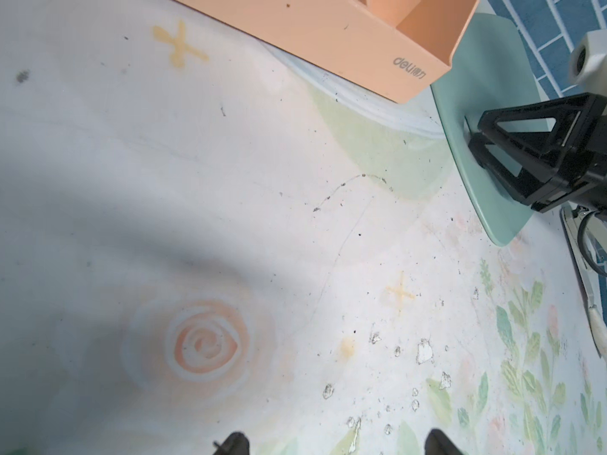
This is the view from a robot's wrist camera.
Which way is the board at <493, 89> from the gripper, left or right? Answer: Right.
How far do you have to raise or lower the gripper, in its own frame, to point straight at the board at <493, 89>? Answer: Up 113 mm.
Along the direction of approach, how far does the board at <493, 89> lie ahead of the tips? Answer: 356 mm.
